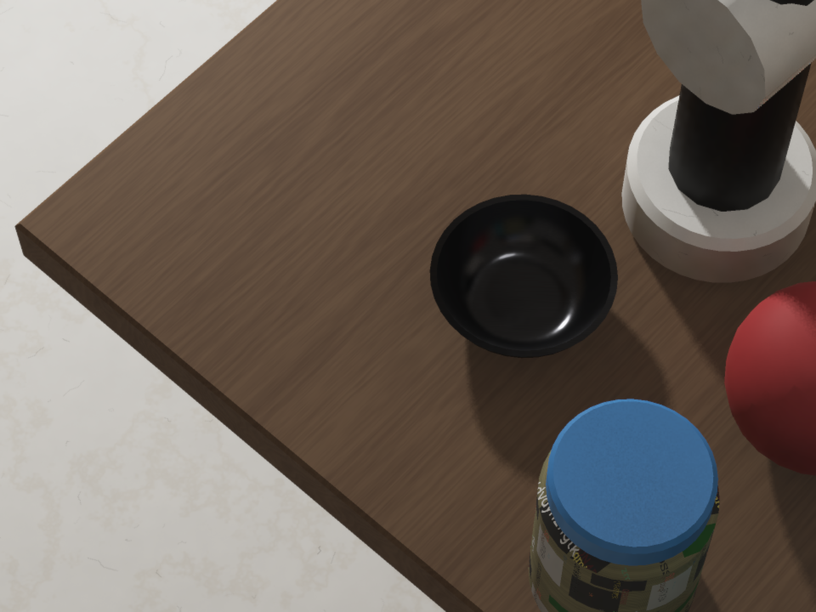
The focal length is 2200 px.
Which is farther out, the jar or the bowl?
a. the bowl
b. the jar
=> a
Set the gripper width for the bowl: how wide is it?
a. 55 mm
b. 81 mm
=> b
